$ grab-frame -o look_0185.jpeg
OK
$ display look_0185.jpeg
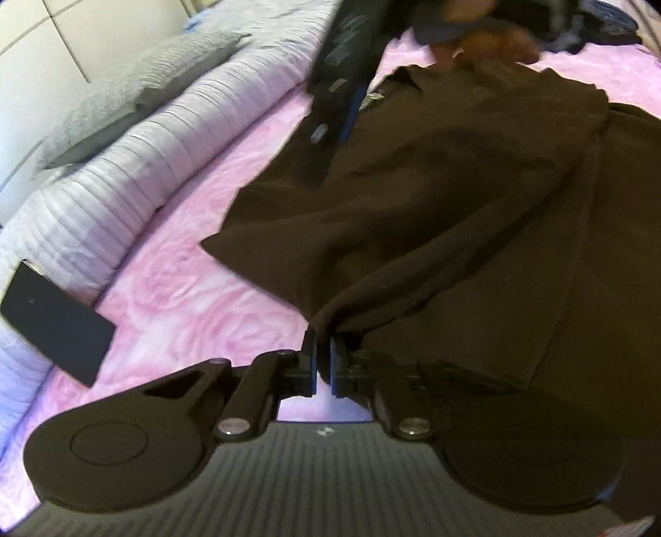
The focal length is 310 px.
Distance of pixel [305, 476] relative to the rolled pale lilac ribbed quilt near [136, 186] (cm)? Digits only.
34.1
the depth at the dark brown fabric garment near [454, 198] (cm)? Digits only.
19.3
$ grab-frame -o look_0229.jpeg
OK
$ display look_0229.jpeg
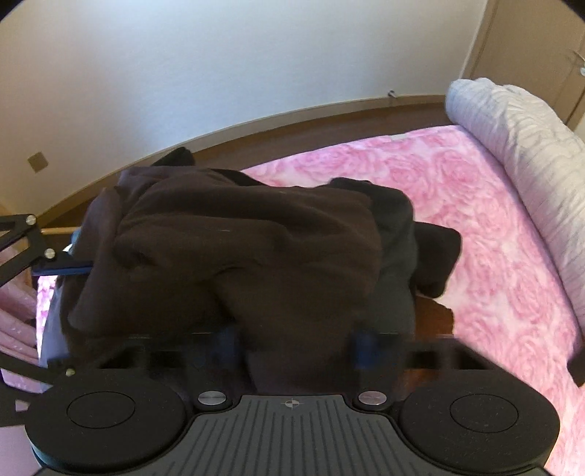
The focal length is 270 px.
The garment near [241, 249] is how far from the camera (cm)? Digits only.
11.8
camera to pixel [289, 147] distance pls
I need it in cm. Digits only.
119.0
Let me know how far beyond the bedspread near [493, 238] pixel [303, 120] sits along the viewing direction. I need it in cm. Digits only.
92.1
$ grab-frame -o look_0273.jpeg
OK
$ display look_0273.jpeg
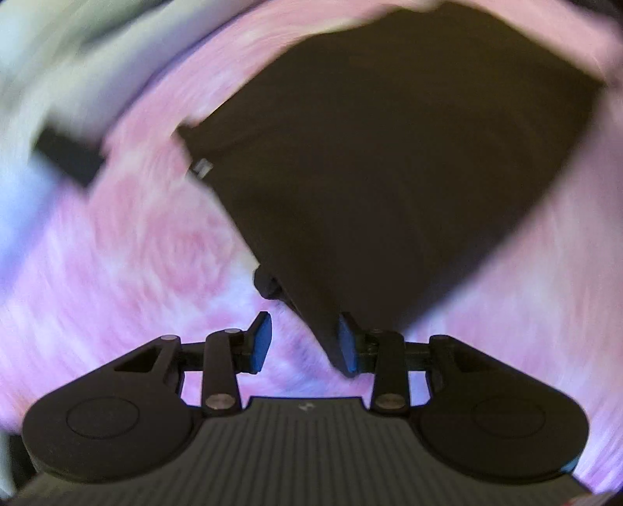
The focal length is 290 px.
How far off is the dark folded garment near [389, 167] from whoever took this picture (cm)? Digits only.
20.7
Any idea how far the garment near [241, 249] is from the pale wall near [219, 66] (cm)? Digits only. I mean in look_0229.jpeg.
106.3
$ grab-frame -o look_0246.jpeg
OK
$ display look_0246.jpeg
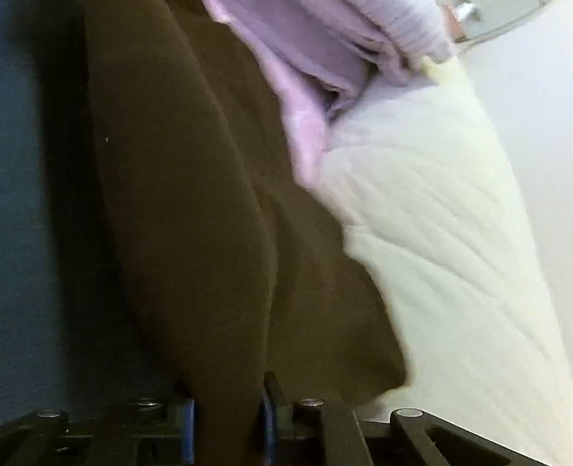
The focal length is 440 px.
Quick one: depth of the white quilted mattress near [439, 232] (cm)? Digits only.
42.4
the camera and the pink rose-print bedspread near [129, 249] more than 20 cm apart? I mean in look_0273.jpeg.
Yes
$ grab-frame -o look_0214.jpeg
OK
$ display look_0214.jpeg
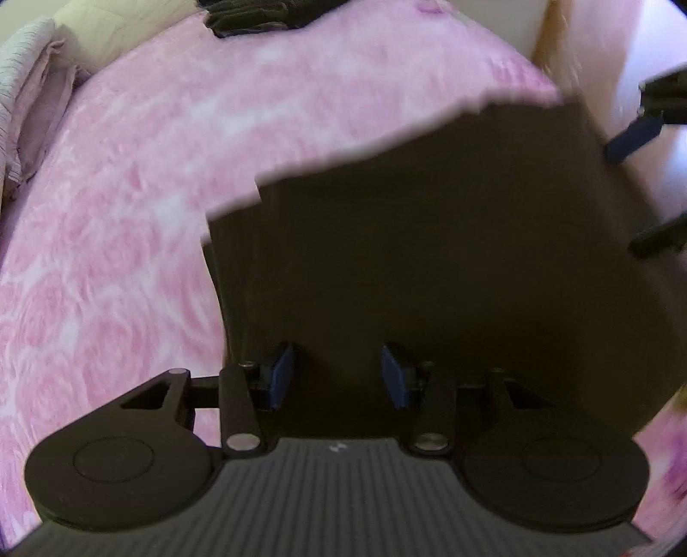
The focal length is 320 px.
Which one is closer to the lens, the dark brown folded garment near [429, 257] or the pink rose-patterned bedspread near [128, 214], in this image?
dark brown folded garment
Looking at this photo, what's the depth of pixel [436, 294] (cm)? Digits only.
16.2
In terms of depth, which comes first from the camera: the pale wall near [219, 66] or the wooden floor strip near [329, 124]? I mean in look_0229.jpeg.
pale wall
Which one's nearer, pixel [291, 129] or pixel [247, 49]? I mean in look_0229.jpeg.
pixel [247, 49]
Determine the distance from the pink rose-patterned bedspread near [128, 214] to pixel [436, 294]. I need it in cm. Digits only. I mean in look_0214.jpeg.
28.7
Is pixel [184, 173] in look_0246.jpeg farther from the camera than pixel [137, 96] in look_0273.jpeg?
No
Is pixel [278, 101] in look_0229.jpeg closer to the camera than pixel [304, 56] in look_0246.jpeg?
No
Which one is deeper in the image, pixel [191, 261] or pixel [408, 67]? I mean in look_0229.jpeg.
pixel [408, 67]
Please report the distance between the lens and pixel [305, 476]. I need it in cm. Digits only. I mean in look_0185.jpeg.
4.7
